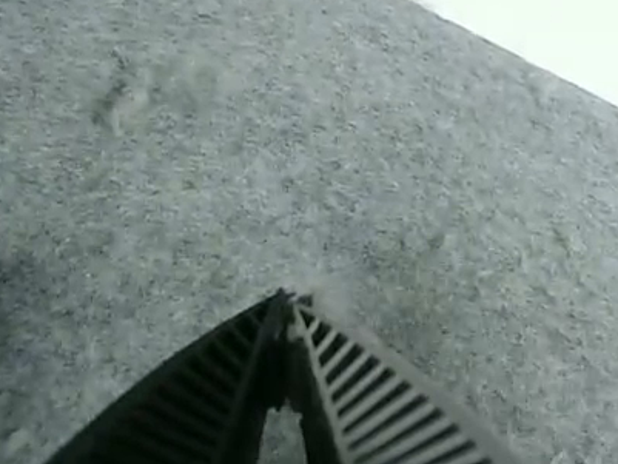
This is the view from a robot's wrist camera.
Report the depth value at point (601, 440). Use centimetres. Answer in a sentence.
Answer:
Its depth is about 26.1 centimetres.
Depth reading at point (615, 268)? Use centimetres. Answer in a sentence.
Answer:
It's about 33.5 centimetres away.
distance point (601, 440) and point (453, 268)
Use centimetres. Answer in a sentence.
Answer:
I'd say 8.4 centimetres.
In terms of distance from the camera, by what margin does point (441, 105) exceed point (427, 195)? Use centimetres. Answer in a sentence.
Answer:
Depth difference is 5.4 centimetres.
